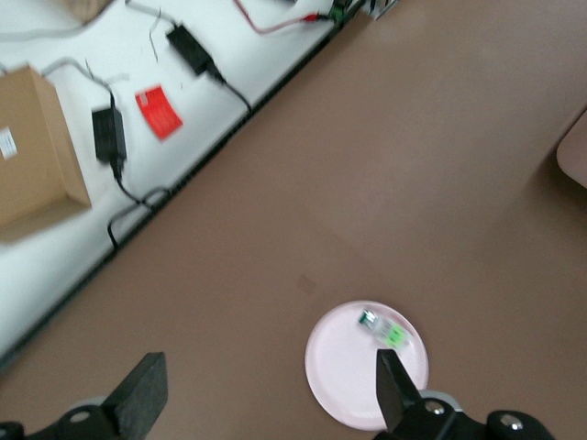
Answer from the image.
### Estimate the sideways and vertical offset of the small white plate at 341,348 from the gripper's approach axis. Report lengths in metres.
right: 0.082 m and down: 0.171 m

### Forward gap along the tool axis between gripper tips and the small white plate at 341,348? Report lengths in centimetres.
roughly 38.6 cm

